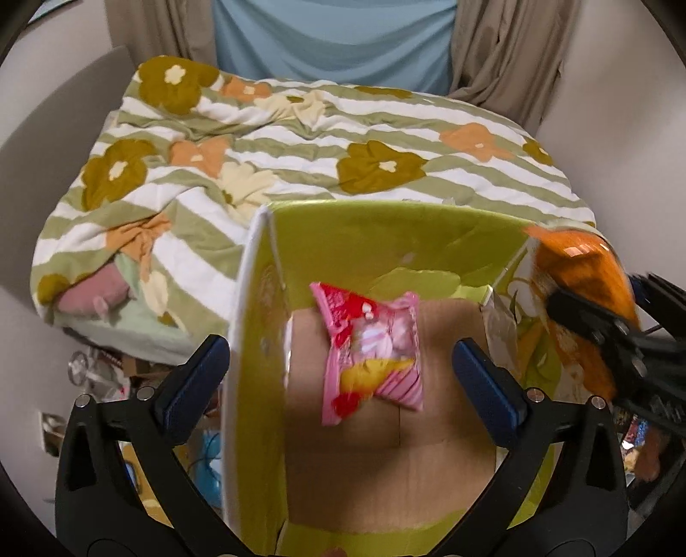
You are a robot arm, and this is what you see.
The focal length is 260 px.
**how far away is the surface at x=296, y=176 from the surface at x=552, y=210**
Close to 80.1 cm.

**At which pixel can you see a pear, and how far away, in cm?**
I can't see the pear here.

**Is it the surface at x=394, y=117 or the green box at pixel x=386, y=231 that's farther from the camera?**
Looks like the surface at x=394, y=117.

